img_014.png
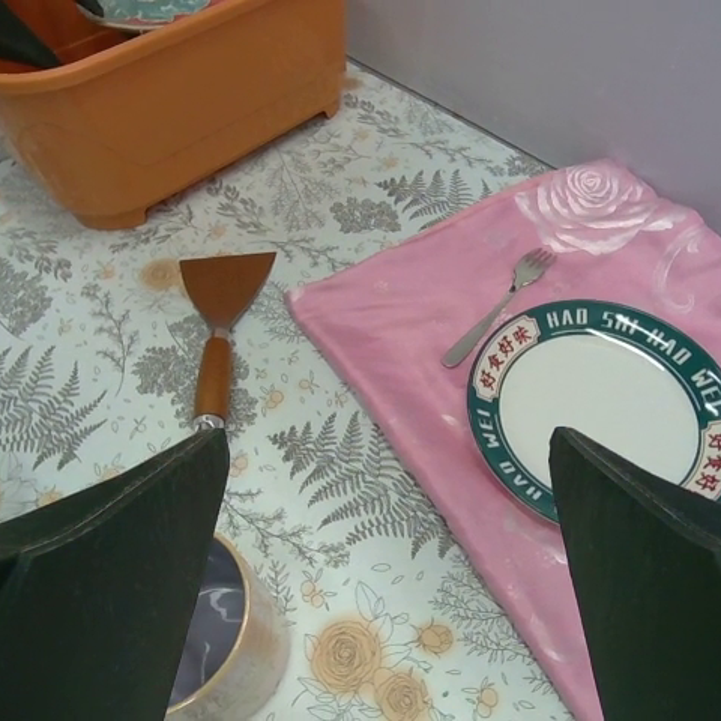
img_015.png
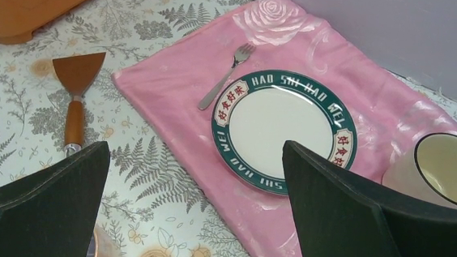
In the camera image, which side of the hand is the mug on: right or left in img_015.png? Right
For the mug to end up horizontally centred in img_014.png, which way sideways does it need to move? Right
